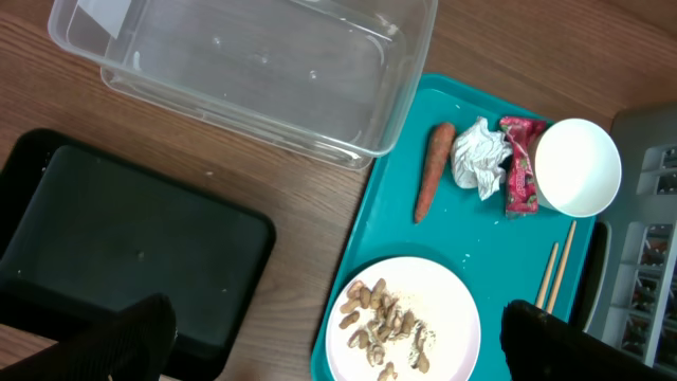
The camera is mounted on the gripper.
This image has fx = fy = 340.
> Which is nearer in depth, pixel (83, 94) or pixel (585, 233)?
pixel (83, 94)
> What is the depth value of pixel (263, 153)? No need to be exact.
~40 centimeters
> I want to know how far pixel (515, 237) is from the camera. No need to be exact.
~45 centimeters
